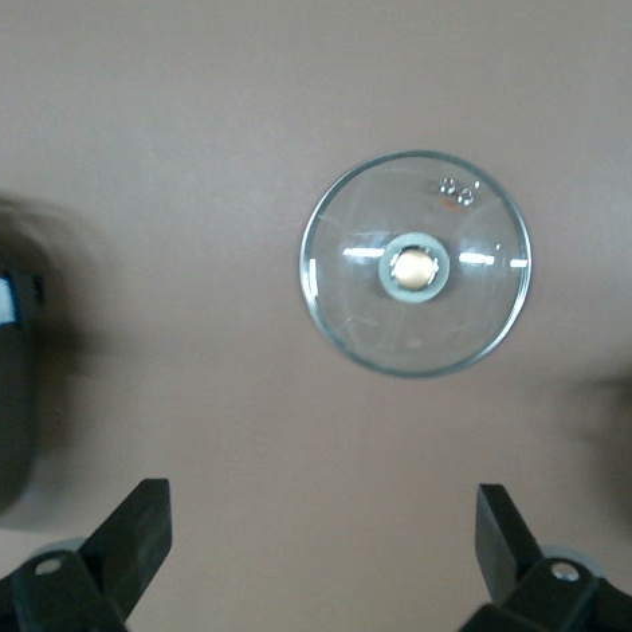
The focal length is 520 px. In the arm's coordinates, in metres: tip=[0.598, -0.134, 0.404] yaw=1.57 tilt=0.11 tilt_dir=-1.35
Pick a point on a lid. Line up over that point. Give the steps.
Lid: pixel (416, 256)
Where the gripper would land: (386, 330)
Error right in the image ≈ 0.032 m
Error up in the image ≈ 0.079 m
Image right, in the arm's axes = (cos(yaw), sin(yaw)) = (cos(1.57), sin(1.57)) = (0.001, 1.000)
Image up, in the arm's axes = (-sin(yaw), cos(yaw)) = (-1.000, 0.001)
Move = error right × image right + error up × image up = 0.032 × (0.001, 1.000) + 0.079 × (-1.000, 0.001) = (-0.079, 0.032) m
Goal = tip + move = (0.598, -0.134) + (-0.079, 0.032) = (0.519, -0.102) m
Length of the move = √((-0.079)² + 0.032²) = 0.085 m
Lined up before moving (within 0.02 m)? 0.085 ≥ 0.02, so no
